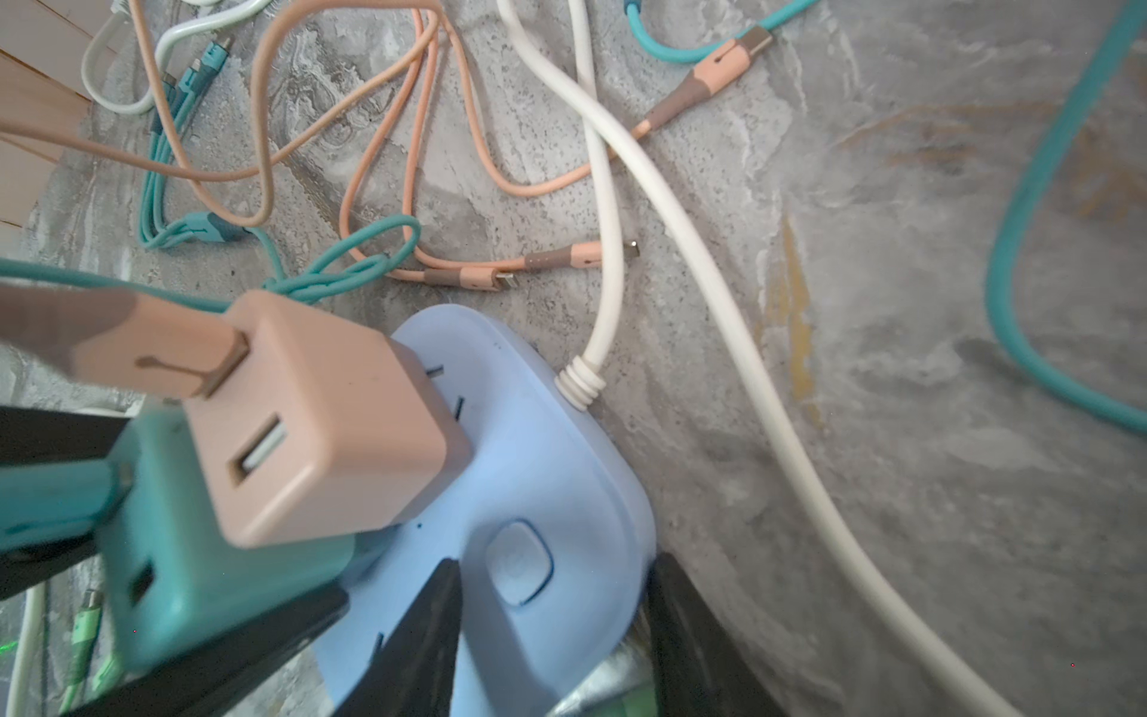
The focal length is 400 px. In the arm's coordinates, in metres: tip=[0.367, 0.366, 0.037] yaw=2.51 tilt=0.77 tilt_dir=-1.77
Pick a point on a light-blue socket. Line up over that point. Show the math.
Light-blue socket: pixel (546, 471)
Going straight down, the gripper lands at: (541, 579)
Error right in the picture ≈ 0.003 m
Error up in the picture ≈ 0.023 m
Picture right, in the arm's axes = (cos(yaw), sin(yaw)) = (cos(2.51), sin(2.51)) = (-0.807, 0.590)
Picture up, in the arm's axes = (-sin(yaw), cos(yaw)) = (-0.590, -0.807)
Move = error right · picture right + error up · picture up = 0.003 · (-0.807, 0.590) + 0.023 · (-0.590, -0.807) = (-0.016, -0.017) m
New position = tip + move = (0.367, 0.366) + (-0.016, -0.017) = (0.351, 0.349) m
Length of the move = √((-0.016)² + (-0.017)²) = 0.023 m
Lined up already (within 0.02 m)? 0.023 ≥ 0.02, so no
